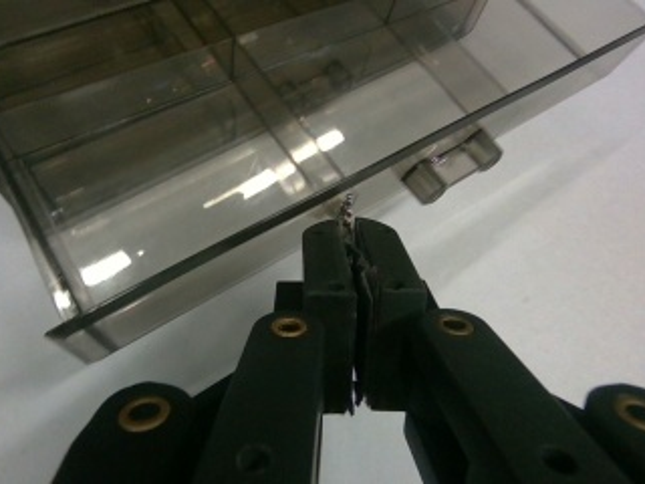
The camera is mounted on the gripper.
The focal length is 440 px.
[request] Distance of the spot at (597, 345) from the lens? I need it in cm.
[reply] 17.2
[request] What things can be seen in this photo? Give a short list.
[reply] A clear plastic compartment box, a black gripper, a white surface
[request] Depth to the point at (448, 168), please. I need it in cm.
[reply] 13.3
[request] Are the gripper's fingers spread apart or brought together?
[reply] Brought together
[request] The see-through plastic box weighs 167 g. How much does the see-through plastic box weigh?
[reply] 167 g
[request] Which is the closer of the two, the spot at (631, 309) or the spot at (635, 150)?
[reply] spot at (631, 309)
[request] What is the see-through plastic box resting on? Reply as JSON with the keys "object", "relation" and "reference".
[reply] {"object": "see-through plastic box", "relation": "on", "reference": "white surface"}
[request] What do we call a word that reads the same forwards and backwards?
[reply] A word that reads the same in both directions is called a palindrome.
[request] Is the camera closer to the spot at (7, 432) than to the spot at (607, 41)?
[reply] Yes
